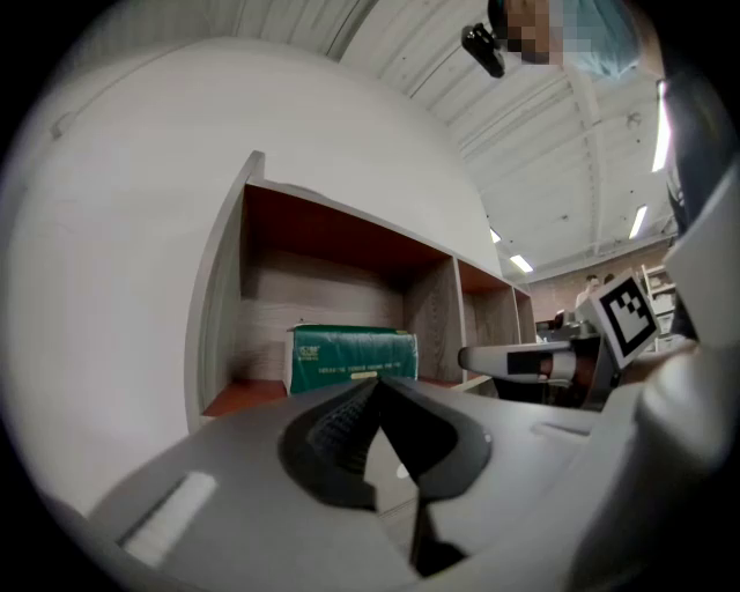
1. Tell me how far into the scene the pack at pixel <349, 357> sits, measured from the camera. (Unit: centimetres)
17.8 centimetres
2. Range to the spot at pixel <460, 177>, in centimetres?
80.6 centimetres
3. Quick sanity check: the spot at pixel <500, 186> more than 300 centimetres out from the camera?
No
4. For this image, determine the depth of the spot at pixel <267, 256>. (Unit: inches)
10.1 inches
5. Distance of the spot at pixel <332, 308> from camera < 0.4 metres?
Yes
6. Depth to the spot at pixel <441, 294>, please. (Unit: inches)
11.3 inches
